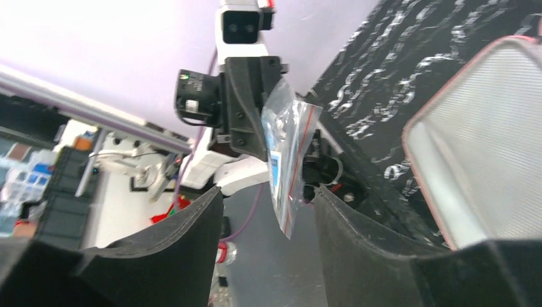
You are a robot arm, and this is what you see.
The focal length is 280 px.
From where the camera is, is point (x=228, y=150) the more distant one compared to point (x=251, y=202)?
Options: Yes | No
No
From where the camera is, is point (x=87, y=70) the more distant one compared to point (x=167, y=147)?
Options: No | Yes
No
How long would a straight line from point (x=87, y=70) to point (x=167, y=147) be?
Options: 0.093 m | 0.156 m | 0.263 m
0.263 m
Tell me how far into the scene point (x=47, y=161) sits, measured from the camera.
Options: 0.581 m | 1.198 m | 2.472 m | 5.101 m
2.472 m
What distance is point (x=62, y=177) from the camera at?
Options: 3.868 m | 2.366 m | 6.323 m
2.366 m
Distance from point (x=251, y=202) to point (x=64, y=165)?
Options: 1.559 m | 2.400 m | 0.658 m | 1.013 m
2.400 m
